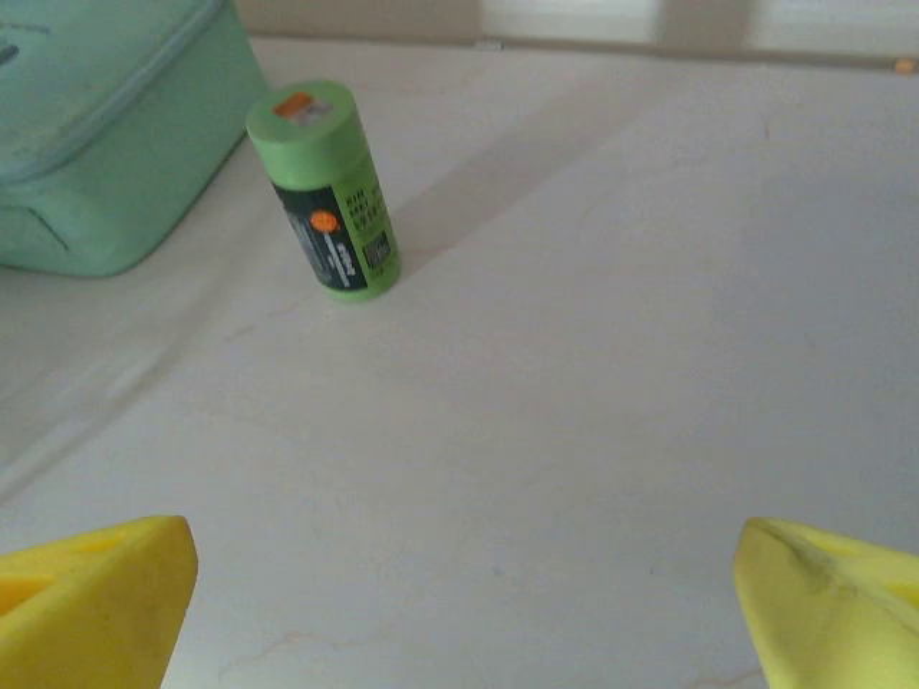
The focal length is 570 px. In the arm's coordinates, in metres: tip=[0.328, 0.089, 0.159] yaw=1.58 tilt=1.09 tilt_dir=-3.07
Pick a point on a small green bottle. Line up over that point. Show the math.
Small green bottle: at (328, 194)
Going straight down, the gripper lands at: (502, 656)
Offset right in the picture ≈ -0.070 m
Offset up in the picture ≈ 0.180 m
Picture right, in the arm's axes = (cos(yaw), sin(yaw)) = (cos(1.58), sin(1.58)) = (-0.009, 1.000)
Picture up, in the arm's axes = (-sin(yaw), cos(yaw)) = (-1.000, -0.009)
Move = offset right * picture right + offset up * picture up = -0.070 * (-0.009, 1.000) + 0.180 * (-1.000, -0.009) = (-0.179, -0.072) m
Goal = tip + move = (0.328, 0.089) + (-0.179, -0.072) = (0.149, 0.017) m
Length of the move = sqrt((-0.179)^2 + (-0.072)^2) = 0.193 m
Already lined up (within 0.02 m)? 0.193 >= 0.02, so no
